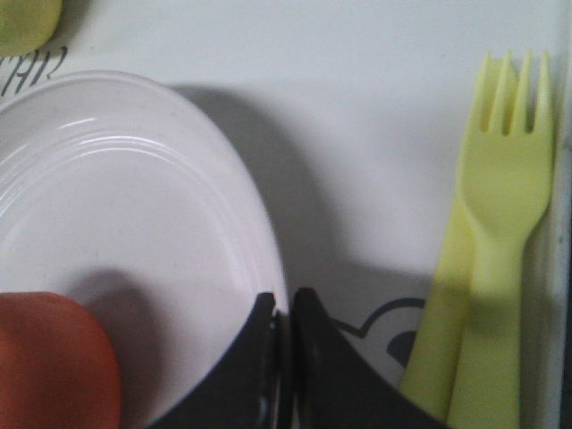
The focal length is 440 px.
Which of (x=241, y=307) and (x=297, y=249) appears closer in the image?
(x=241, y=307)

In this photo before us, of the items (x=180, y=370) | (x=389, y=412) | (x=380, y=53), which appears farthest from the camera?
(x=380, y=53)

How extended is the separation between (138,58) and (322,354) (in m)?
0.184

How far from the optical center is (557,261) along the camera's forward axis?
0.119 meters

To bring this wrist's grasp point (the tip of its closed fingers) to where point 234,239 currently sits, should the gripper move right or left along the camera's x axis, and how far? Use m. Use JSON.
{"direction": "left", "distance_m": 0.019}

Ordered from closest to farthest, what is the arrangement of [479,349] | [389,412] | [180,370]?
[389,412] < [479,349] < [180,370]

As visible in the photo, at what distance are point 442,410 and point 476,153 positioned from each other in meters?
0.076

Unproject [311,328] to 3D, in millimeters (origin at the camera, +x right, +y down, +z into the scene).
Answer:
(6, 26, 91)

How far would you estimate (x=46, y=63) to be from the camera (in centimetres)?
24.1

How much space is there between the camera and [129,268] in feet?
0.520

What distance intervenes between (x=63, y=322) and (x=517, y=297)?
13.0cm

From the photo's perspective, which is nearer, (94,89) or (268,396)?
(268,396)

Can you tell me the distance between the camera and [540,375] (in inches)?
4.54

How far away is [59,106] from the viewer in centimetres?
16.9

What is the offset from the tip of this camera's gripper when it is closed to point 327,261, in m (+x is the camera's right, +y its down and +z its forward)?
(0.012, -0.012, 0.038)

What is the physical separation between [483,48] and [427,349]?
0.103 m

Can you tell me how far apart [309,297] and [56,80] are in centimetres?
12.5

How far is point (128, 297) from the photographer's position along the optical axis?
156mm

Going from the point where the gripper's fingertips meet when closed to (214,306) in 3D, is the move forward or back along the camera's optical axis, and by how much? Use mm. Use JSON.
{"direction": "forward", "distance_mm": 25}

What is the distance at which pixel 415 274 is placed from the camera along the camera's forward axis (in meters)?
0.142

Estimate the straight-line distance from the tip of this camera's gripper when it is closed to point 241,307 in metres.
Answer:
0.026

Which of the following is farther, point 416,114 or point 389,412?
point 416,114

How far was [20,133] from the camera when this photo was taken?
0.583 ft

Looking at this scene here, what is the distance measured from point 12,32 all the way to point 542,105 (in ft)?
0.741

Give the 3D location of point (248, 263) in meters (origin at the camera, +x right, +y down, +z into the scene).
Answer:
(-0.011, 0.018, 0.135)

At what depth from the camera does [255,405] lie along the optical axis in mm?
66

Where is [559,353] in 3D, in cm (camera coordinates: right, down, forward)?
(7.0, 3.8, 11.3)
